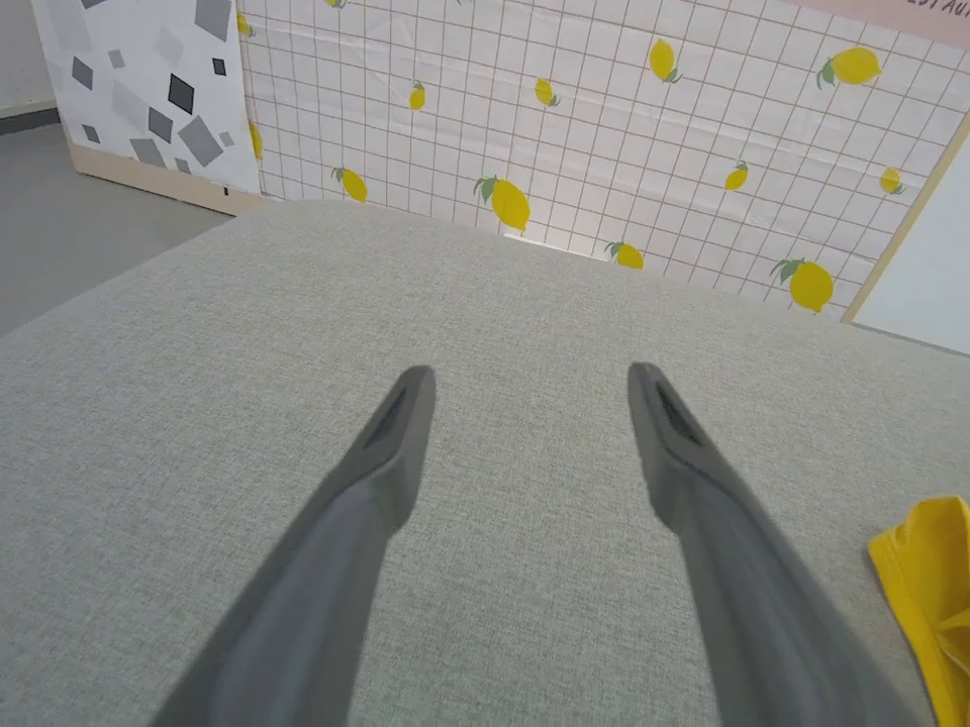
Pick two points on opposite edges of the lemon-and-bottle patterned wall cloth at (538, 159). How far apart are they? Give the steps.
True size ≈ 127.2 cm
Edge pixels: (260, 159), (940, 159)
Apparent size = 940 − 260 = 680 px
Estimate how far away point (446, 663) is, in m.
0.174
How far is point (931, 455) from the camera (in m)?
0.294
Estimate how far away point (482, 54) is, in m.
0.836
